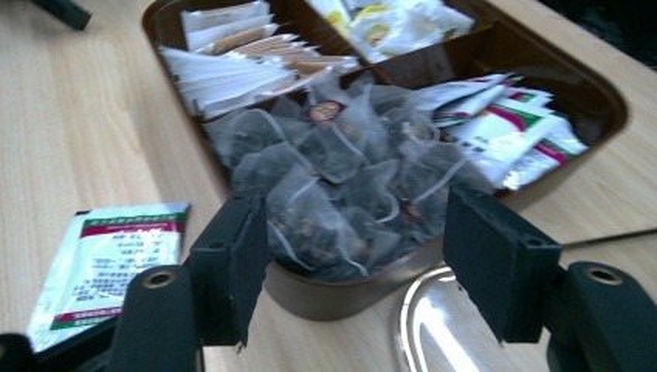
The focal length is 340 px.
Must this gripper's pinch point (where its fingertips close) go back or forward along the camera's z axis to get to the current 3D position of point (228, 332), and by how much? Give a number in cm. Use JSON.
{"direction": "back", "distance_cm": 4.2}

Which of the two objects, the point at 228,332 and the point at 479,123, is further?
the point at 479,123

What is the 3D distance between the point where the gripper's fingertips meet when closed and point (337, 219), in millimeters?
49

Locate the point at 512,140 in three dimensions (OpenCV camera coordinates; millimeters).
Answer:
(114, -28, 207)

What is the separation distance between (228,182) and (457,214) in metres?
0.117

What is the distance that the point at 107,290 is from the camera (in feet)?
0.601

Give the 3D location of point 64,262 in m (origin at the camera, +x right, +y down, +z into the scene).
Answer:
(-0.151, 0.044, 0.191)

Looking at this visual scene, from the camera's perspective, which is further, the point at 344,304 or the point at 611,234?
the point at 611,234

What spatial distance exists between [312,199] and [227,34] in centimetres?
17.2

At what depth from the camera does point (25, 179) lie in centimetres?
22.2

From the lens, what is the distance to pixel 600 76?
225mm

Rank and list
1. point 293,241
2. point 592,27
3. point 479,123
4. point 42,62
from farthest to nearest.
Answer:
point 592,27
point 42,62
point 479,123
point 293,241

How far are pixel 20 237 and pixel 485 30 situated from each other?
1.166ft

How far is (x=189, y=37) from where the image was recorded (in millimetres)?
249

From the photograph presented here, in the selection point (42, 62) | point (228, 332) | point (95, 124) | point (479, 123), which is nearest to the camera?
point (228, 332)

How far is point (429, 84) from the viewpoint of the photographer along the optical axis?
281 millimetres

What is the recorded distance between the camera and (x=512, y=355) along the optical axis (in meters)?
0.181

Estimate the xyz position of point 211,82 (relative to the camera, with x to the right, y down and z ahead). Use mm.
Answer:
(-73, -64, 210)

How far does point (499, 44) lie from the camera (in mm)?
274

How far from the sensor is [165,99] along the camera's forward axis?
10.74 inches

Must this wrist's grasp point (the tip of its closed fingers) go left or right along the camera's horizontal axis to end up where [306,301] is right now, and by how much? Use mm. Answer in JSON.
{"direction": "left", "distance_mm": 19}

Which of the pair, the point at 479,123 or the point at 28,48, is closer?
the point at 479,123

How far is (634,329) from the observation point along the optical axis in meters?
0.052

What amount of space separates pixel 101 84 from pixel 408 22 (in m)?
0.257

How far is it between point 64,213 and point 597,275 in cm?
26.3

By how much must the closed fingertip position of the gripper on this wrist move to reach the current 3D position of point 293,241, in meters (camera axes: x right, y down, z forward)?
(-0.025, 0.019, 0.043)

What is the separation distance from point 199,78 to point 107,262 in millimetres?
122
